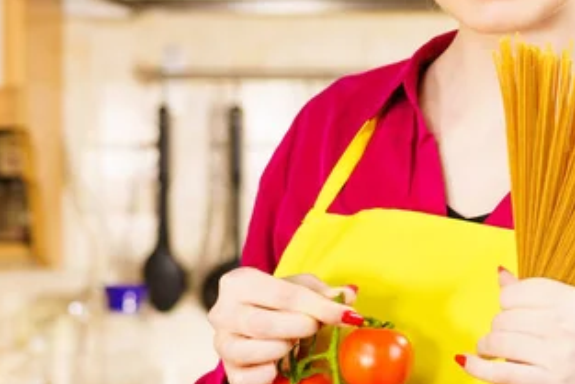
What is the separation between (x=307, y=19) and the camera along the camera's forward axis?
9.20 ft

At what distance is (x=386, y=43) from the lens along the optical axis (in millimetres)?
2800

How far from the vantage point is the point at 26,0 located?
2558 millimetres

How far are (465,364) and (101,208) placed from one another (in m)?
2.04

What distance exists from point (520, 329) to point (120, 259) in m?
2.07

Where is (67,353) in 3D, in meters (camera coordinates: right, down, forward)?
(-0.45, 0.33, 2.85)

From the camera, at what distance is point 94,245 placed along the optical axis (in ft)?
9.36

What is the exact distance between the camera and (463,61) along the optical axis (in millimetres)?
1172

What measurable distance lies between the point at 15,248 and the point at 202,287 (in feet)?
1.24

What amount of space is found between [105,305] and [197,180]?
315mm

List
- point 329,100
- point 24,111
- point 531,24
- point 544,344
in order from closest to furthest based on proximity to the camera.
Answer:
point 544,344 < point 531,24 < point 329,100 < point 24,111

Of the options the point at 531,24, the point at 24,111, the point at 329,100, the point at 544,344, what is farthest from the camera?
the point at 24,111

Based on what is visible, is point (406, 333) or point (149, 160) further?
point (149, 160)

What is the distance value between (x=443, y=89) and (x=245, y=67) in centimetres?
165

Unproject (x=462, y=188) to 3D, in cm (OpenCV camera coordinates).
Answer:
(14, 0, 113)

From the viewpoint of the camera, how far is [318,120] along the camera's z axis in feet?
4.03

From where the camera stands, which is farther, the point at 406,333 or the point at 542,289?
the point at 406,333

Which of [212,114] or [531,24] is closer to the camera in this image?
[531,24]

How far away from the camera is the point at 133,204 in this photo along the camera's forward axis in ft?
9.37

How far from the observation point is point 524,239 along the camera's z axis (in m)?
0.90

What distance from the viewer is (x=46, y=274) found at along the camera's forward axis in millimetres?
2863

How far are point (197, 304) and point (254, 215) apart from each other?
5.32 feet

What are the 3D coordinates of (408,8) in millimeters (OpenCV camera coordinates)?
(215, -326, 2497)
